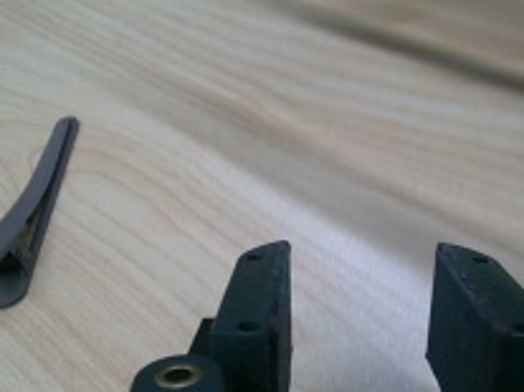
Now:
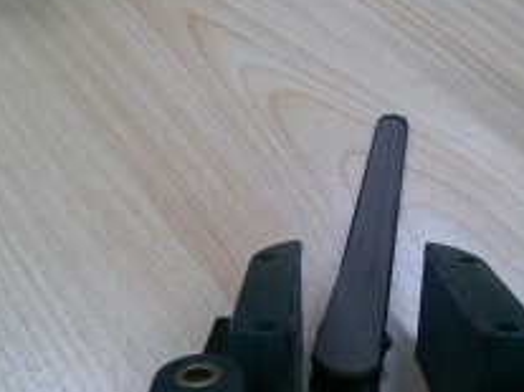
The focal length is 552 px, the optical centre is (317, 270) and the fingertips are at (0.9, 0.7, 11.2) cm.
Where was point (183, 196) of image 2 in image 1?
out of view
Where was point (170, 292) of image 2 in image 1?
out of view
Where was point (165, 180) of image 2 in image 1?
out of view
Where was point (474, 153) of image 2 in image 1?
[125, 127]
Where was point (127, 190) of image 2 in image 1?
out of view
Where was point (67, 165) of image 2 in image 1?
out of view
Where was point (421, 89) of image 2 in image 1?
[95, 96]
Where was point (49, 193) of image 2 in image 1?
out of view
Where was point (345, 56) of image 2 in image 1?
[45, 88]
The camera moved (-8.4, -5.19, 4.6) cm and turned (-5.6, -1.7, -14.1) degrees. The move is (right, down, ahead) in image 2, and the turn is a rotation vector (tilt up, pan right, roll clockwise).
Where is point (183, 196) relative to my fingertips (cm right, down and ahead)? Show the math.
In image 1: out of view, so can't triangulate
Depth: about 13.4 cm
Right of the camera = (x - centre x) * depth / focal length = (183 - 317) * 13.4 / 552 = -3.3 cm
Down from the camera = (y - centre y) * depth / focal length = (196 - 270) * 13.4 / 552 = -1.8 cm
From the fingertips = (right, down, depth) - fingertips = (-3.3, -1.8, 13.4) - (0.9, 0.7, 11.2) = (-4.2, -2.5, 2.2) cm
If I closed now, would that point be between the fingertips? no
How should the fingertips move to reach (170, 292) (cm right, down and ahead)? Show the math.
In image 1: out of view, so can't triangulate
Depth: about 11.9 cm
Right of the camera = (x - centre x) * depth / focal length = (170 - 317) * 11.9 / 552 = -3.2 cm
Down from the camera = (y - centre y) * depth / focal length = (292 - 270) * 11.9 / 552 = 0.5 cm
From the fingertips = (right, down, depth) - fingertips = (-3.2, 0.5, 11.9) - (0.9, 0.7, 11.2) = (-4.1, -0.2, 0.7) cm
If I closed now, would that point be between the fingertips? maybe
